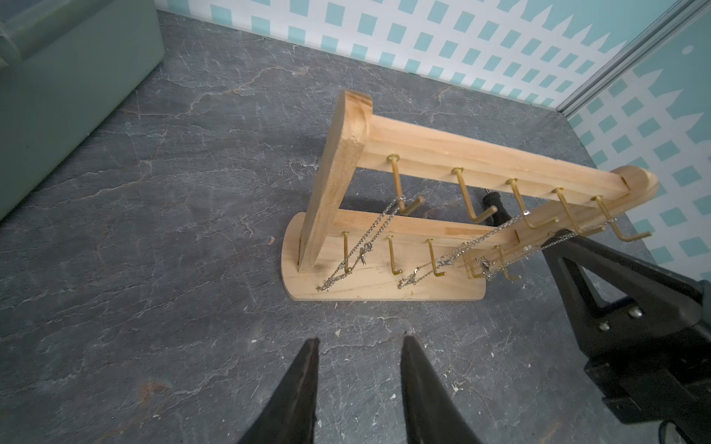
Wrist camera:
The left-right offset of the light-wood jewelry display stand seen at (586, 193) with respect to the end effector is 15.7 centimetres to the right.
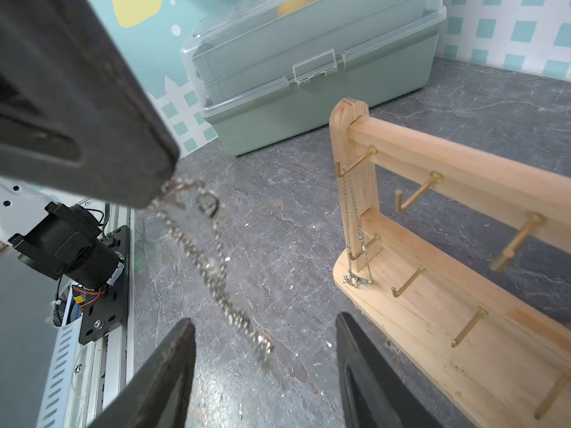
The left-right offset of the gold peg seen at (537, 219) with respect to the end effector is 11.2 centimetres to the right.
